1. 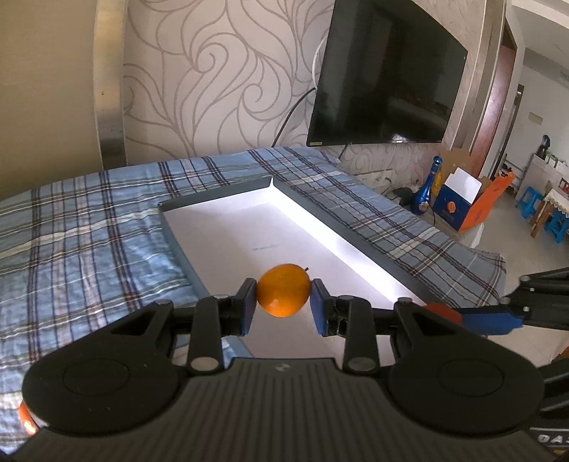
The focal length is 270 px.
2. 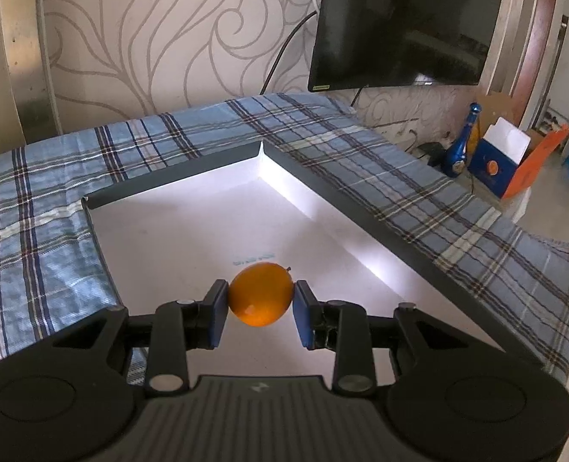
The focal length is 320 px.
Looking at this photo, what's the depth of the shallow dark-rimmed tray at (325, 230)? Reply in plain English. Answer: In camera coordinates, the shallow dark-rimmed tray at (325, 230) has a depth of 27.2 cm.
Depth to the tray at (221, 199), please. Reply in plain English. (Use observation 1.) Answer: From the lens, the tray at (221, 199) is about 35.3 cm away.
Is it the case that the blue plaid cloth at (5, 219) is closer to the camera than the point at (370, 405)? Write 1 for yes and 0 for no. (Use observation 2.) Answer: 0
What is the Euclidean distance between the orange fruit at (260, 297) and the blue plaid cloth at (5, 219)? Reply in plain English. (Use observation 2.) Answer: The actual distance between the orange fruit at (260, 297) and the blue plaid cloth at (5, 219) is close to 27.7 cm.
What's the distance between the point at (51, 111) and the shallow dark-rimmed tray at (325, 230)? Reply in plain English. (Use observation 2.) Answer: The shallow dark-rimmed tray at (325, 230) lies at a distance from the point at (51, 111) of about 39.8 cm.
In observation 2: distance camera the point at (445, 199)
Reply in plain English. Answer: From the lens, the point at (445, 199) is about 34.7 cm away.
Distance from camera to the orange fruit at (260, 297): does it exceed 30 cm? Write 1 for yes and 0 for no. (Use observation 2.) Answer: 0
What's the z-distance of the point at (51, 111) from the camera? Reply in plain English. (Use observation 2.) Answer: Relative to the camera, the point at (51, 111) sits at a depth of 33.7 cm.
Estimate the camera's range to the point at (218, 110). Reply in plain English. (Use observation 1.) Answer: The point at (218, 110) has a depth from the camera of 58.5 cm.
